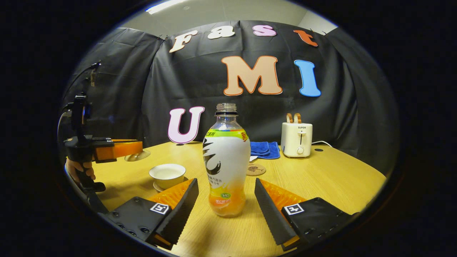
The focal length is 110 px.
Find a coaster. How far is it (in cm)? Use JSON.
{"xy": [256, 170], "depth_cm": 36.0}
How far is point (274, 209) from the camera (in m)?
0.072
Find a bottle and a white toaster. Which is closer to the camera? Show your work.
Bottle: pixel (226, 140), depth ≈ 13.2 cm
White toaster: pixel (297, 130), depth ≈ 41.6 cm
Comparison: 13.2 < 41.6
Closer to the camera: bottle
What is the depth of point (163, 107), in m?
0.748
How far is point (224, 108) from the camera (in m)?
0.152
